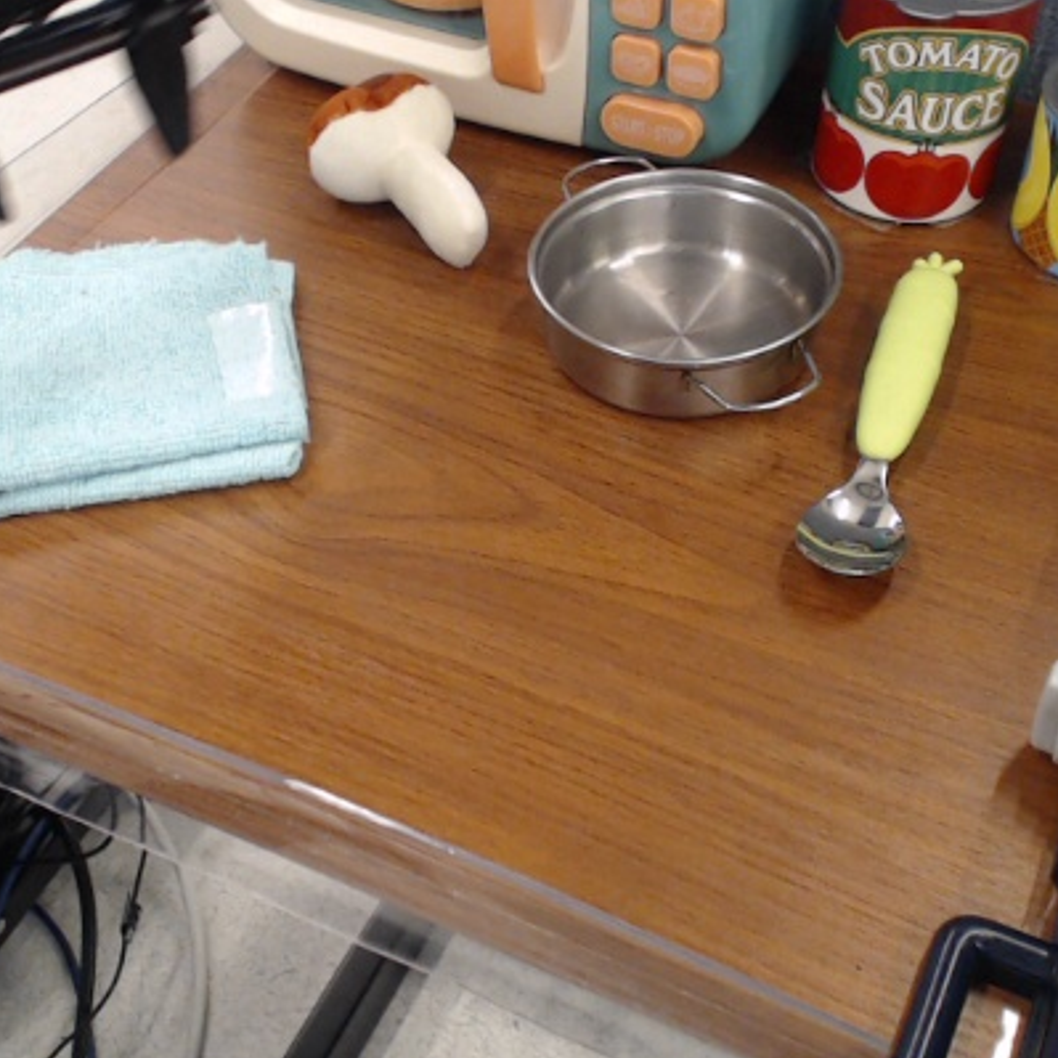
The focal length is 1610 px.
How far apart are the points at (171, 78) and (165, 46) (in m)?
0.011
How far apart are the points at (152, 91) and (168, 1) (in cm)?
2.9
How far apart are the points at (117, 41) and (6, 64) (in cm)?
3.1
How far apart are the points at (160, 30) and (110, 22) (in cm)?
1.5
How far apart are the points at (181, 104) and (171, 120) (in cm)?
0.6
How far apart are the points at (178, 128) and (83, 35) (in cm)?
4.0
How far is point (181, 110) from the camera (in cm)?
47.1
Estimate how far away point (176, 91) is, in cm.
46.5
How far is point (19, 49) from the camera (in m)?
0.444
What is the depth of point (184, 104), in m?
0.470
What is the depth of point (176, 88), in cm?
46.4
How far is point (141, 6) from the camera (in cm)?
44.5
